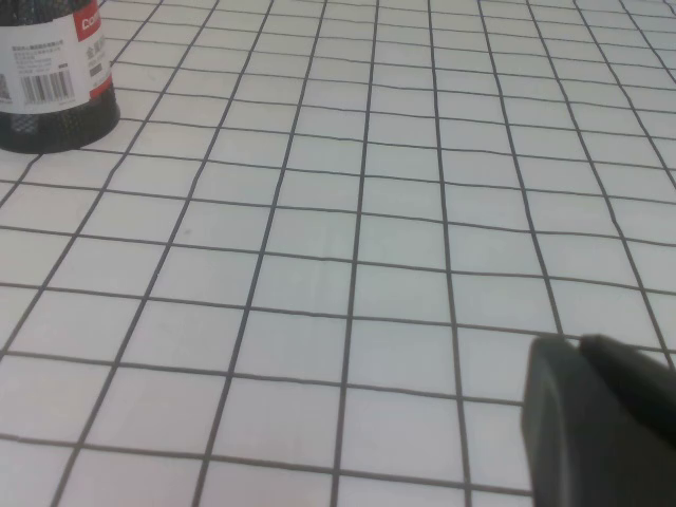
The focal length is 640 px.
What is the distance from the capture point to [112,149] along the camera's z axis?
395 millimetres

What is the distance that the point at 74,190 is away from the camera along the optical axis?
362 mm

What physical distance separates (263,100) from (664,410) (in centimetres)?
40.1

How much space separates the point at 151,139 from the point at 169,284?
5.32 inches

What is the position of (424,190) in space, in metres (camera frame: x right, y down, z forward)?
(0.056, -0.042, 0.379)

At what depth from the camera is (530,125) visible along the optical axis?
0.45 m

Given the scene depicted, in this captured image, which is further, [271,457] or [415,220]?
[415,220]

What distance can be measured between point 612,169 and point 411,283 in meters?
0.18

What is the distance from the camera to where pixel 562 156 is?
416 millimetres

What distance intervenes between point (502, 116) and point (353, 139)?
0.372ft

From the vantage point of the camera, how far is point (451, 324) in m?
0.30

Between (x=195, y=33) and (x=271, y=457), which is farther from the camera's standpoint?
(x=195, y=33)

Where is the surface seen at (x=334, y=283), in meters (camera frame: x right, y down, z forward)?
(0.002, 0.011, 0.315)

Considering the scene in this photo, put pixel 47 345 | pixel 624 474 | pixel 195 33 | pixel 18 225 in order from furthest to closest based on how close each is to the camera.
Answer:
pixel 195 33 > pixel 18 225 > pixel 47 345 > pixel 624 474

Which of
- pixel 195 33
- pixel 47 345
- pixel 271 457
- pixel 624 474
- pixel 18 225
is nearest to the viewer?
pixel 624 474

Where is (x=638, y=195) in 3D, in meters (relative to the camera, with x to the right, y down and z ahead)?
(0.185, -0.039, 0.387)

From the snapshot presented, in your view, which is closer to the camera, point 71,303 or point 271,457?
point 271,457

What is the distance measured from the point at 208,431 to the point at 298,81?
0.996 ft

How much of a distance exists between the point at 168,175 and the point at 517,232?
20.3cm

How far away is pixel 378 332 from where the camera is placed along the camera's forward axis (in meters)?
0.29

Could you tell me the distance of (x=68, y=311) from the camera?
294 mm

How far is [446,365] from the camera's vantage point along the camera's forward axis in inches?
11.02

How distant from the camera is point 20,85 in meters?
0.35
